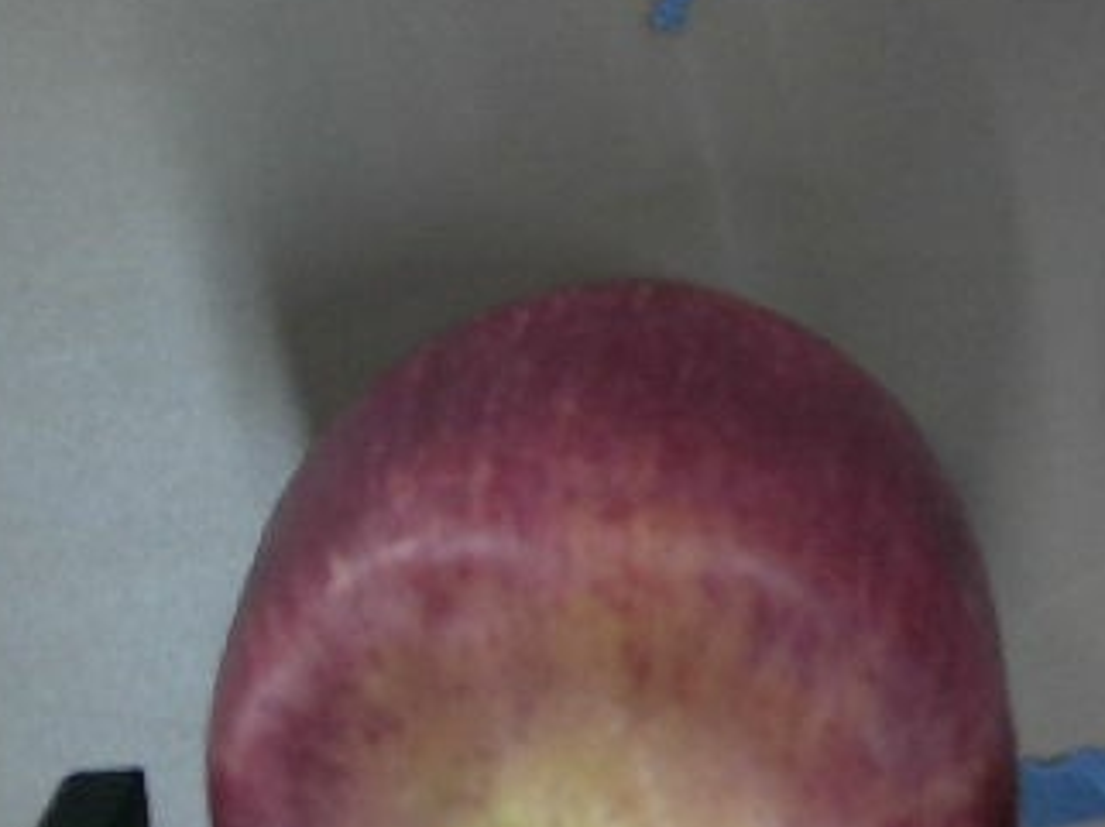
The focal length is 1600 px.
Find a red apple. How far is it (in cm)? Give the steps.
Location: (612, 718)
Edge pixels: (224, 664), (1000, 664)
Apparent size = 1000 − 224 = 776 px
Real size ≈ 6.5 cm
Depth = focal length × real size ÷ apparent size = 1600 × 6.5 ÷ 776 = 13.4 cm
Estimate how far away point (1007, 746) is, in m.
0.131
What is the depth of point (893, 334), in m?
0.179
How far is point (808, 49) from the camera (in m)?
0.173
